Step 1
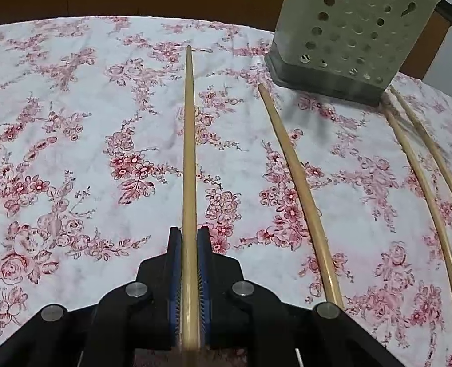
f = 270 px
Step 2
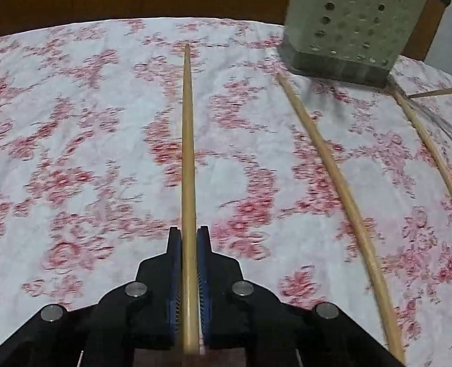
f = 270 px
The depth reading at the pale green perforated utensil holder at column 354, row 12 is 19 cm.
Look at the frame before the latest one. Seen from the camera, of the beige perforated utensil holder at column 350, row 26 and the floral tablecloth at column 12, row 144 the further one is the beige perforated utensil holder.
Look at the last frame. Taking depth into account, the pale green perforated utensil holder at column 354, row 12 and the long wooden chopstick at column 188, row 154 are 20 cm apart.
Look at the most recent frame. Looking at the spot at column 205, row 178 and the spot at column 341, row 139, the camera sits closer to the spot at column 205, row 178.
